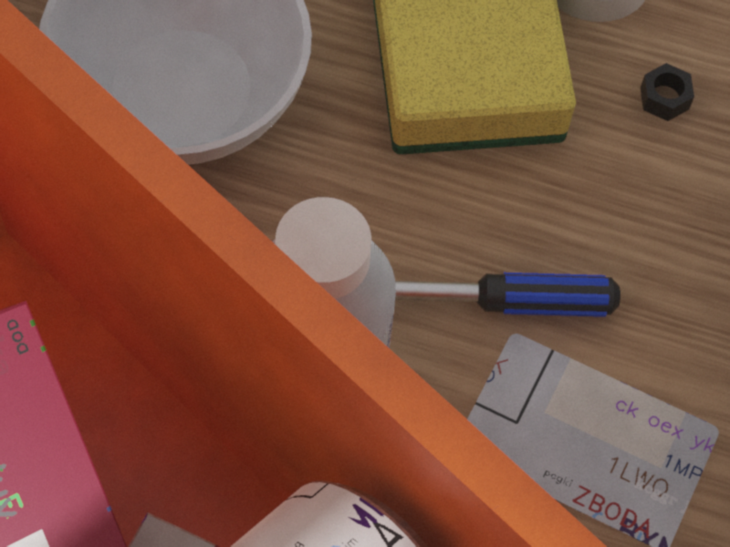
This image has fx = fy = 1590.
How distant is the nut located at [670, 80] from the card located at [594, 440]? About 16.2 centimeters.
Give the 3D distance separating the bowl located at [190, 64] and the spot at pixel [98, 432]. About 16.3 centimeters.
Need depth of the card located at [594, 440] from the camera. About 59.1 centimeters.
